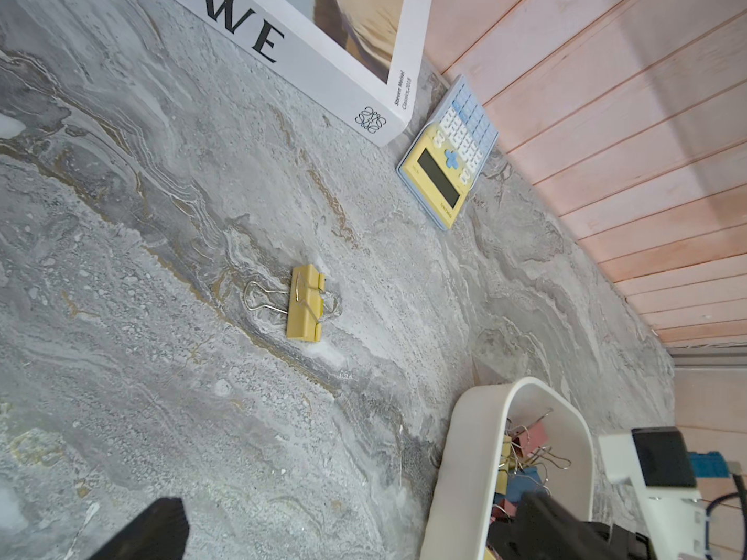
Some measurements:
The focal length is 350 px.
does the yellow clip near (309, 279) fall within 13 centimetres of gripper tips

No

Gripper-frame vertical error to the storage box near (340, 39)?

Up: 13.7 centimetres

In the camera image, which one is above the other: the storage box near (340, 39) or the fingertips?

The storage box near (340, 39)

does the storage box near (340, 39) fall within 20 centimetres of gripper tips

No

